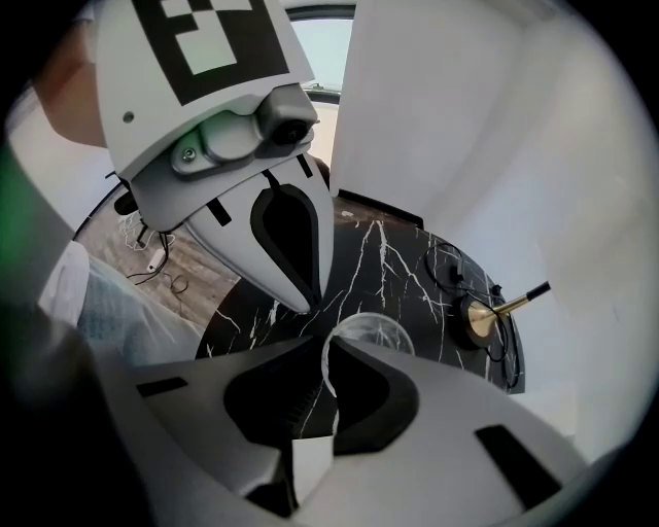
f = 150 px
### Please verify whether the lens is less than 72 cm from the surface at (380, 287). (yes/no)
Yes.

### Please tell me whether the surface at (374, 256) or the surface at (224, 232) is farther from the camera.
The surface at (374, 256) is farther.

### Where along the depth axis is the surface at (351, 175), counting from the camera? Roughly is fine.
141 cm.

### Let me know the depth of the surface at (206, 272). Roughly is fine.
I'd estimate 100 cm.

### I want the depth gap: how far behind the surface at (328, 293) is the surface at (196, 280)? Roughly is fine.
67 cm, approximately.

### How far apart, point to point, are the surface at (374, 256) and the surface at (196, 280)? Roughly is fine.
Looks like 127 cm.

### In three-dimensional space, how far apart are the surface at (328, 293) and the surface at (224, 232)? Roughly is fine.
Just about 22 cm.

